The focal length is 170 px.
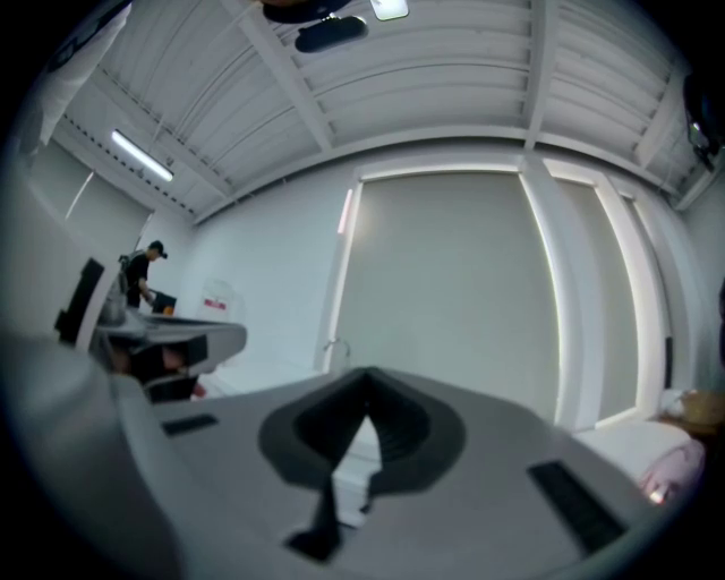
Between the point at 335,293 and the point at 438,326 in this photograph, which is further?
the point at 335,293

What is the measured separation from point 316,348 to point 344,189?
4.248ft

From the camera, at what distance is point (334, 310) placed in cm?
118.0

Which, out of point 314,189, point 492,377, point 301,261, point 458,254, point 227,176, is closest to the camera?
point 492,377

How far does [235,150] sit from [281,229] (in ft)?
4.652

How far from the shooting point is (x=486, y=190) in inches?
44.27

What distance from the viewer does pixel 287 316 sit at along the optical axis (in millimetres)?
1120

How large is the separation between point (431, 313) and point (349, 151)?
5.314 ft

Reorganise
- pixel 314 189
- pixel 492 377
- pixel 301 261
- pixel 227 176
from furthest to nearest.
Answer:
pixel 227 176 → pixel 314 189 → pixel 301 261 → pixel 492 377

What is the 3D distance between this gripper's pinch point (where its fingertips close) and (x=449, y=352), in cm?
99.2

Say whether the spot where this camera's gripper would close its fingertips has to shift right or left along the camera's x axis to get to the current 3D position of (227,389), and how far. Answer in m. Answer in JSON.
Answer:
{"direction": "left", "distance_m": 0.531}

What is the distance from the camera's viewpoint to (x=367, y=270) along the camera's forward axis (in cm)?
124.3

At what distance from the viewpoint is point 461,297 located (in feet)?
3.189

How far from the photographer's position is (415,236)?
1204 mm

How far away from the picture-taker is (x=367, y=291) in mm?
1189

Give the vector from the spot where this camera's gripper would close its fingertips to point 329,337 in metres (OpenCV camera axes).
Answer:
(-0.245, 0.295, 1.004)

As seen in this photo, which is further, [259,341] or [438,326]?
[259,341]

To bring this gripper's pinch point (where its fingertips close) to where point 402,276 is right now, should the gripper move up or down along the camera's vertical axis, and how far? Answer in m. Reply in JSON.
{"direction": "up", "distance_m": 0.113}

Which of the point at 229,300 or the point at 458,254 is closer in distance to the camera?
the point at 458,254

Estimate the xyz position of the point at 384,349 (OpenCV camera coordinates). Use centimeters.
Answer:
(11.5, 40.1, 102.7)

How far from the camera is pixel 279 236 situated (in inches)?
57.11

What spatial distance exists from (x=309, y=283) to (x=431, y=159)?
1.475 m

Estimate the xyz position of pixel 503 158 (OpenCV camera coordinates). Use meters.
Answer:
(1.196, -1.115, 1.025)

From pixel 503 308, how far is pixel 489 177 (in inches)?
45.70

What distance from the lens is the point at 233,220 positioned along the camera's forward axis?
6.609 ft

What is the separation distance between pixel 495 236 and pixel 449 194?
1.686 feet

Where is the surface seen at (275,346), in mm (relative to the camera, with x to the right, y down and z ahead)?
(-636, 425, 1075)
